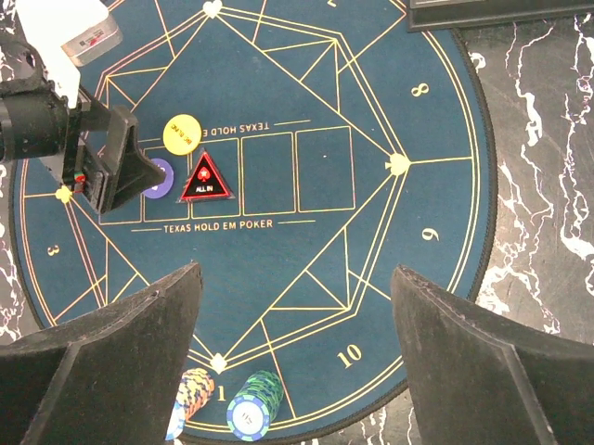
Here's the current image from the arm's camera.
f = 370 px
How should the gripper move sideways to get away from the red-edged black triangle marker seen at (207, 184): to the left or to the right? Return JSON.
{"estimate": "right"}
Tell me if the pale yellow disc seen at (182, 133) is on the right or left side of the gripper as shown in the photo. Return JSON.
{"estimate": "left"}
